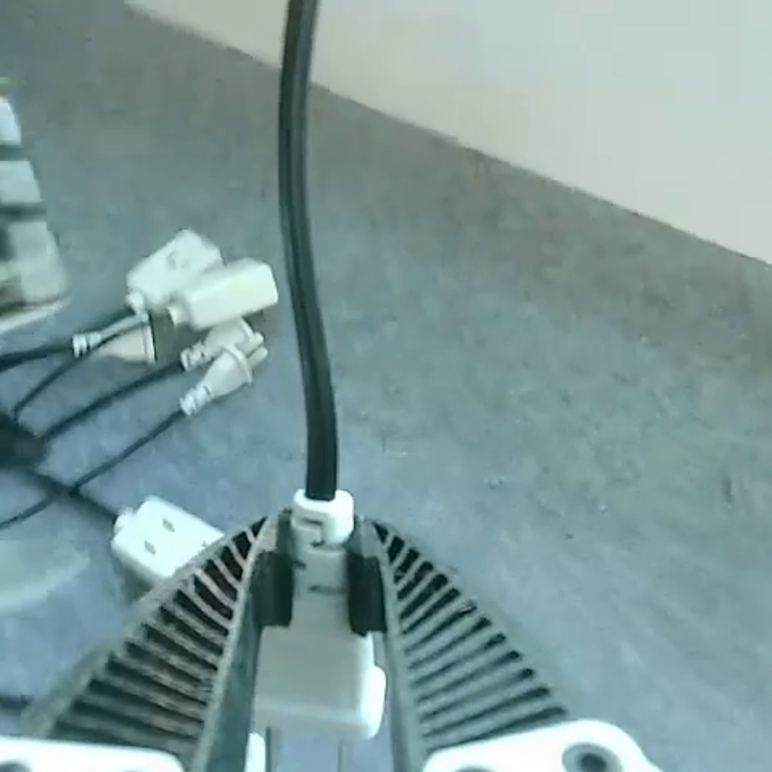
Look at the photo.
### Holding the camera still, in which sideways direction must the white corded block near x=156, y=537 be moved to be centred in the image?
right

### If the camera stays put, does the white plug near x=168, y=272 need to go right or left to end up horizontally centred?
right

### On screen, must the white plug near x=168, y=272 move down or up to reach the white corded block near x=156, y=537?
down

